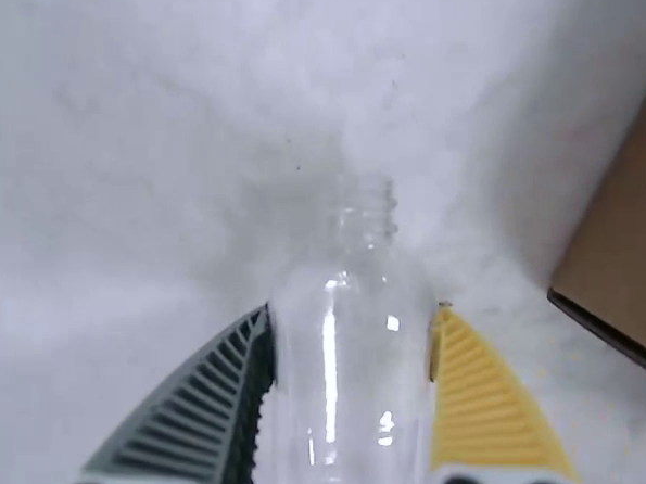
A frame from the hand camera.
[request] Under 3 inches from the camera, the spot at <598, 127>?
[A] No
[B] Yes
[reply] A
[request] Please tell me the depth of the spot at <406, 183> as seen from the camera.
[A] 5.3 inches
[B] 28.7 inches
[C] 9.3 inches
[D] 16.3 inches
[reply] A
[request] i need the depth for the spot at <330, 187>
[A] 5.2 inches
[B] 9.5 inches
[C] 2.9 inches
[reply] A
[request] Is the spot at <151, 250> more distant from the camera than 10 inches?
[A] Yes
[B] No
[reply] B
[request] Between the spot at <598, 127> and the spot at <151, 250>, what's the distance?
[A] 5.0 inches
[B] 3.2 inches
[reply] A
[request] What is the distance between the camera and the spot at <249, 4>?
[A] 4.8 inches
[B] 3.3 inches
[reply] A
[request] Distance of the spot at <406, 183> relative to the spot at <539, 91>?
[A] 0.9 inches
[B] 1.7 inches
[reply] B
